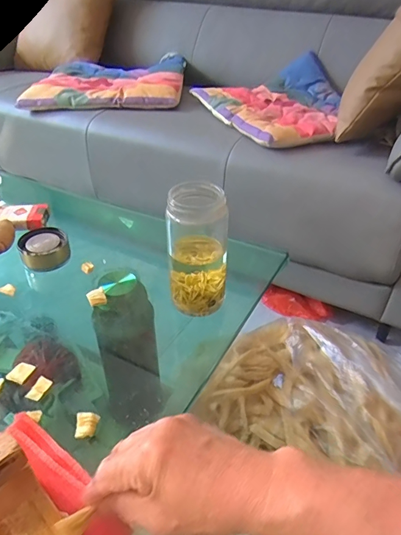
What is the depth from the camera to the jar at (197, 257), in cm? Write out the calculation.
Edge pixels: (197, 182), (197, 316)
Real size parallel to the image plane ≈ 15.8 cm
Apparent size = 316 − 182 = 134 px
Focal length ≈ 410 px
Depth = focal length × real size ÷ apparent size = 410 × 15.8 ÷ 134 = 48.3 cm
